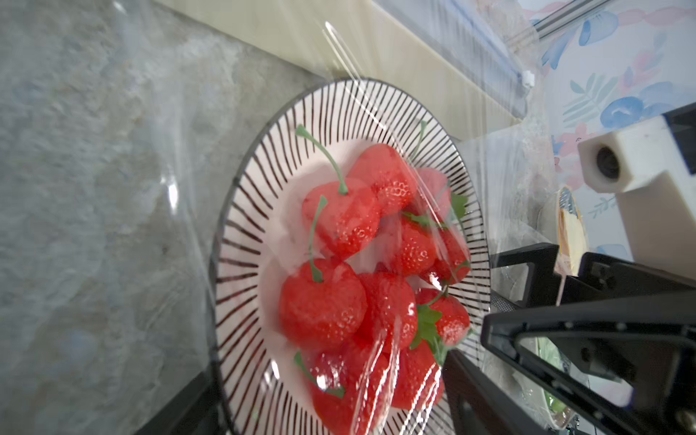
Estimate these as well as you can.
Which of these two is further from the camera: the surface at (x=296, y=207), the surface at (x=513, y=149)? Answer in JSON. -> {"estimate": "surface at (x=513, y=149)"}
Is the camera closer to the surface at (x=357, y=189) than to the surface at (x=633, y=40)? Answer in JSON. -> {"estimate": true}
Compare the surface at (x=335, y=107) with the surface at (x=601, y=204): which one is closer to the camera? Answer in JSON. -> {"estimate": "surface at (x=335, y=107)"}
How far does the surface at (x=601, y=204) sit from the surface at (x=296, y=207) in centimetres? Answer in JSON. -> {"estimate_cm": 75.1}
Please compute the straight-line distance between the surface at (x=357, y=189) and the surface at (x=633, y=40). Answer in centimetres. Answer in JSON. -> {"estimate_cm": 79.2}
